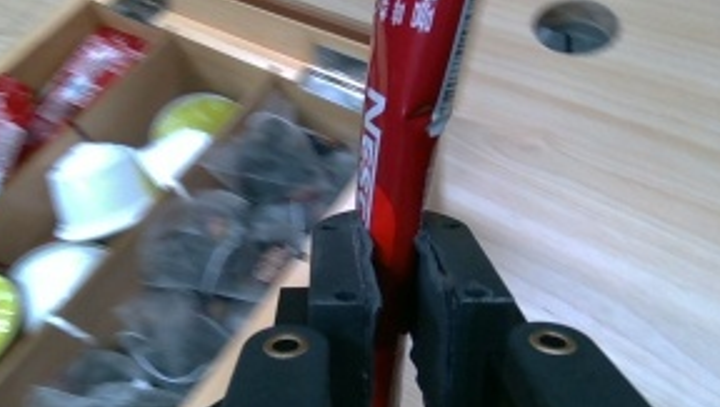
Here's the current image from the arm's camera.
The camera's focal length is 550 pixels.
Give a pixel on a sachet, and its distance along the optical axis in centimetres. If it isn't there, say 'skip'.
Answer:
<411, 106>, 8.1cm
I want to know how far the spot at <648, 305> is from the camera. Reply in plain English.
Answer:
The distance between the camera and the spot at <648, 305> comes out to 24.2cm.
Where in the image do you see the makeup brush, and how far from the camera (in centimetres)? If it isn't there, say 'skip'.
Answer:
skip
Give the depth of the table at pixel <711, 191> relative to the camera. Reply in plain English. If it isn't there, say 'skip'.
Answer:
The camera is separated from the table at pixel <711, 191> by 26.8cm.
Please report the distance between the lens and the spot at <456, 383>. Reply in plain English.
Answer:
In this image, the depth of the spot at <456, 383> is roughly 7.5cm.
